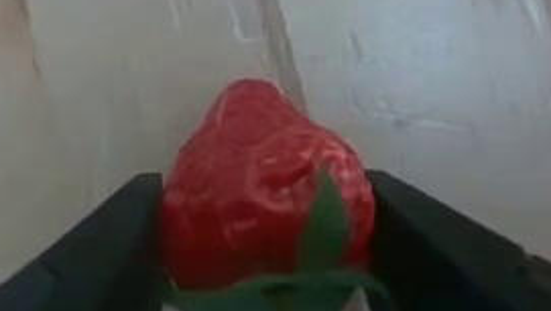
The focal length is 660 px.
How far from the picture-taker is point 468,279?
0.073m

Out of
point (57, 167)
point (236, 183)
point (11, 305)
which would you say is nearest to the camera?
point (11, 305)

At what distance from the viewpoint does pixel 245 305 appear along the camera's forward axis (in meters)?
0.090

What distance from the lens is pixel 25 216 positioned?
0.371ft

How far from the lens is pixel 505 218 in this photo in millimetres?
117

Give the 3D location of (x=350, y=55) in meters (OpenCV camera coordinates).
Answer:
(0.013, -0.017, 0.115)

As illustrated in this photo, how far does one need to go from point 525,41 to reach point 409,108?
0.023 m

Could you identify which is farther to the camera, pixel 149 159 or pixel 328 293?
pixel 149 159

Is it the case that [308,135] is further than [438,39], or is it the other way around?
[438,39]

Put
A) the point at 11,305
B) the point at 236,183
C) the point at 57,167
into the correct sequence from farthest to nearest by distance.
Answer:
the point at 57,167, the point at 236,183, the point at 11,305

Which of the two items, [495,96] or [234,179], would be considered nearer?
[234,179]

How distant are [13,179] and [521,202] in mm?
87

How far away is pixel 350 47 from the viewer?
115mm

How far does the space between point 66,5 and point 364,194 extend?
0.206ft

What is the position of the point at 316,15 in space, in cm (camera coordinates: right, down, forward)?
(0.7, -2.5, 11.5)

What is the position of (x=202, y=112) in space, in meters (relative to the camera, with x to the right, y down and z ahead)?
(-0.013, -0.008, 0.114)

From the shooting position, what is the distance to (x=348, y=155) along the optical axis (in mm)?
89

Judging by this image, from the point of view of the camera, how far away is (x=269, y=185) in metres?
0.084

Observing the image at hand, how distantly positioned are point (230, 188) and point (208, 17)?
41 millimetres

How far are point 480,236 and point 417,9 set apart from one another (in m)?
0.047

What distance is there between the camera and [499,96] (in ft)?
0.382

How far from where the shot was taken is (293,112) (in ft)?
0.319

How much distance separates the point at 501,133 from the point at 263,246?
5.3 centimetres
